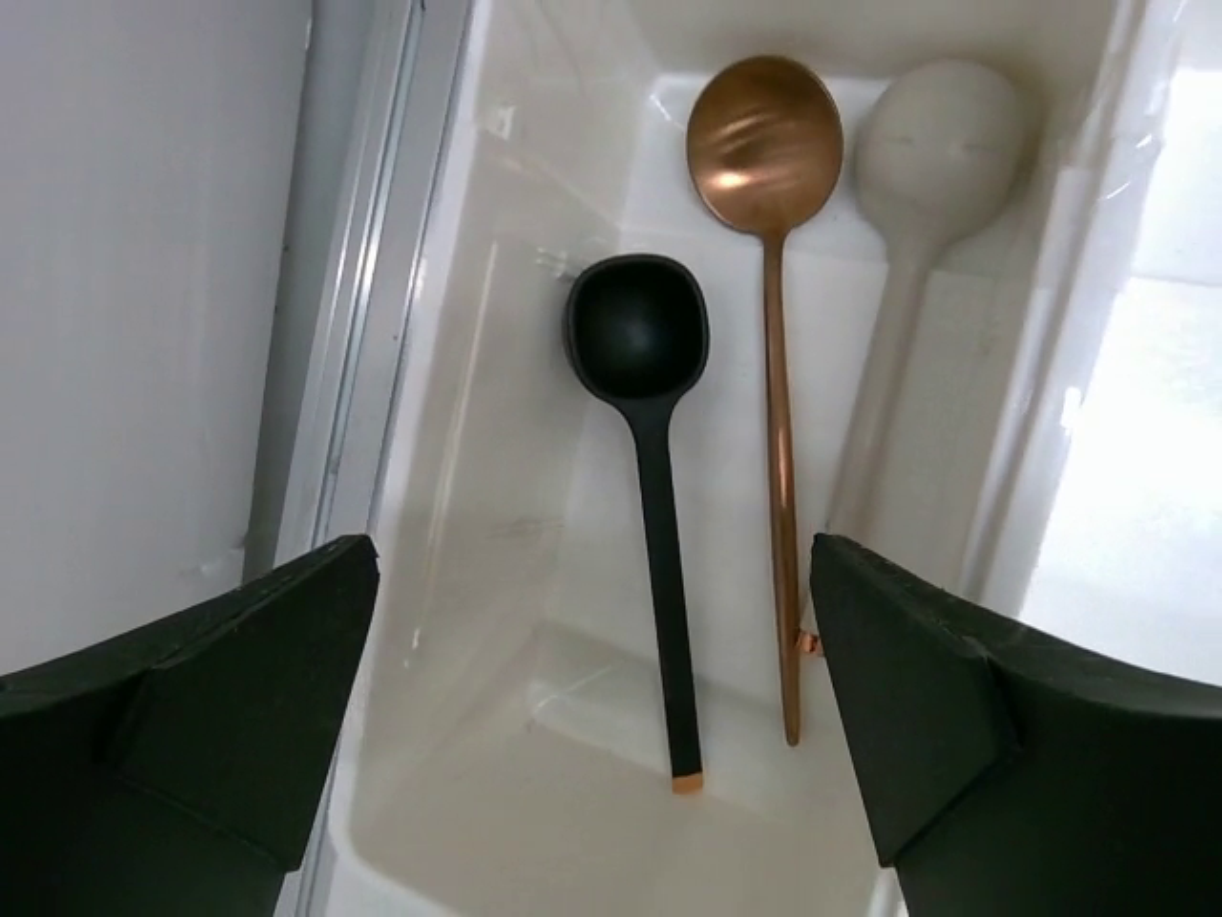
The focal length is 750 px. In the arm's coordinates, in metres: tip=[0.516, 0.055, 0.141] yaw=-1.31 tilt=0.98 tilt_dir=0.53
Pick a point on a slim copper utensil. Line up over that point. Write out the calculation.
Slim copper utensil: pixel (766, 134)
Spot straight below the gripper: (719, 530)
Gap right in the image ≈ 0.023 m
Gap up in the image ≈ 0.118 m
Image right, in the arm's axes = (cos(yaw), sin(yaw)) = (cos(-1.31), sin(-1.31)) = (0.258, -0.966)
Image up, in the arm's axes = (-sin(yaw), cos(yaw)) = (0.966, 0.258)
Move = gap right * image right + gap up * image up = 0.023 * (0.258, -0.966) + 0.118 * (0.966, 0.258) = (0.120, 0.008) m
New position = tip + move = (0.516, 0.055) + (0.120, 0.008) = (0.636, 0.063) m
Distance to move = sqrt(0.120^2 + 0.008^2) = 0.120 m
Lined up to begin with (within 0.02 m)? 0.120 >= 0.02, so no
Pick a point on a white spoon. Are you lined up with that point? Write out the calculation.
White spoon: pixel (944, 138)
Spot straight below the gripper: (719, 530)
Gap right in the image ≈ 0.071 m
Gap up in the image ≈ 0.108 m
Image right, in the arm's axes = (cos(yaw), sin(yaw)) = (cos(-1.31), sin(-1.31)) = (0.258, -0.966)
Image up, in the arm's axes = (-sin(yaw), cos(yaw)) = (0.966, 0.258)
Move = gap right * image right + gap up * image up = 0.071 * (0.258, -0.966) + 0.108 * (0.966, 0.258) = (0.123, -0.041) m
New position = tip + move = (0.516, 0.055) + (0.123, -0.041) = (0.639, 0.014) m
Distance to move = sqrt(0.123^2 + (-0.041)^2) = 0.130 m
Lined up (within 0.02 m)? 0.130 >= 0.02, so no
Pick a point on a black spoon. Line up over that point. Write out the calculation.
Black spoon: pixel (634, 316)
Spot straight below the gripper: (719, 530)
Gap right in the image ≈ -0.018 m
Gap up in the image ≈ 0.067 m
Image right, in the arm's axes = (cos(yaw), sin(yaw)) = (cos(-1.31), sin(-1.31)) = (0.258, -0.966)
Image up, in the arm's axes = (-sin(yaw), cos(yaw)) = (0.966, 0.258)
Move = gap right * image right + gap up * image up = -0.018 * (0.258, -0.966) + 0.067 * (0.966, 0.258) = (0.060, 0.035) m
New position = tip + move = (0.516, 0.055) + (0.060, 0.035) = (0.576, 0.090) m
Distance to move = sqrt(0.060^2 + 0.035^2) = 0.069 m
Lined up to begin with (within 0.02 m)? 0.069 >= 0.02, so no
